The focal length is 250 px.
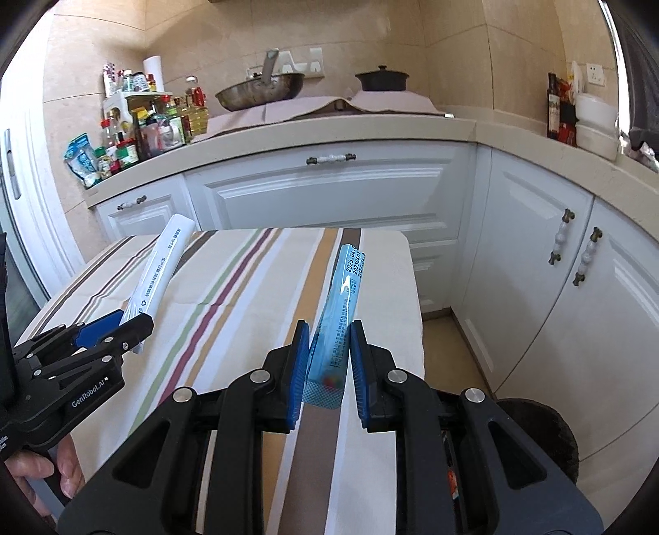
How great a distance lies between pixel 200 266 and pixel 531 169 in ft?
2.206

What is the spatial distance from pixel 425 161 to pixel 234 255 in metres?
0.523

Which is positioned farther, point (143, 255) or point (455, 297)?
point (455, 297)

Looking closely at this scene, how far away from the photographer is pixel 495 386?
598 mm

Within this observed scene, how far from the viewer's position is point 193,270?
36.2 cm

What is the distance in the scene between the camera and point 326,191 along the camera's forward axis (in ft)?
2.069

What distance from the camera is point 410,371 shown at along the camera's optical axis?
195 millimetres

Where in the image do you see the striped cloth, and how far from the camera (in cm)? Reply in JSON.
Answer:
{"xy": [247, 288], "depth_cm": 31.2}

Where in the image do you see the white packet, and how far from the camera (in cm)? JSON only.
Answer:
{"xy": [161, 263], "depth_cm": 18.1}

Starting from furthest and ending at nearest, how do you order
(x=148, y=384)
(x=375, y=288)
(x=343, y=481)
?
(x=375, y=288) > (x=148, y=384) > (x=343, y=481)

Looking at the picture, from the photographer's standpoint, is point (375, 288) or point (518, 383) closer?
point (375, 288)

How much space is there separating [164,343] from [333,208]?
1.720 feet

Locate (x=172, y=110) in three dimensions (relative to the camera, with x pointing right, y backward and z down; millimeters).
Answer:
(-556, -640, -549)

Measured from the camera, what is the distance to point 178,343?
0.238m

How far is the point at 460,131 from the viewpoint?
532 millimetres

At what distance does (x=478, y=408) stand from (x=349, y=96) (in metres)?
1.182

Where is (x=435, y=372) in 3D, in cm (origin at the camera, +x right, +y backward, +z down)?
(37.3, -79.1, 37.7)

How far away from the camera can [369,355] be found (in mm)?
92

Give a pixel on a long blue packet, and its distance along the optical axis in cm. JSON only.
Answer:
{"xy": [340, 304], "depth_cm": 12.7}

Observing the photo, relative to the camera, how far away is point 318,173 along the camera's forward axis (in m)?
0.603

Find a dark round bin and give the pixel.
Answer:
(536, 436)
